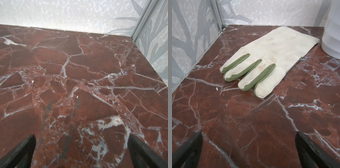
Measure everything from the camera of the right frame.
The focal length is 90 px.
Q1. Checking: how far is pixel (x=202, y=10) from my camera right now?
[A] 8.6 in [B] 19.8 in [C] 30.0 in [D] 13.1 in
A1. D

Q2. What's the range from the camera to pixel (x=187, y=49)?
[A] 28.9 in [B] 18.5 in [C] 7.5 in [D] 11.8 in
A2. D

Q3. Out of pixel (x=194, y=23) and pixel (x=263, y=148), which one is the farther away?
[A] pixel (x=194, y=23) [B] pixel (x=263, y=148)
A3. A

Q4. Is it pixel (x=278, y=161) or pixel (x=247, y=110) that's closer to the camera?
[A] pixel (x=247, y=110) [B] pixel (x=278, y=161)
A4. B

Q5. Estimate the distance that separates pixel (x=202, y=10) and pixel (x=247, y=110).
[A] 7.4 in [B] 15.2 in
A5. B

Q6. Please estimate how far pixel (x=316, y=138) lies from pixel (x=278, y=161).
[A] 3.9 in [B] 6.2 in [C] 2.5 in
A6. C

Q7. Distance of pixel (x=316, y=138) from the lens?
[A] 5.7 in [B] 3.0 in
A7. A

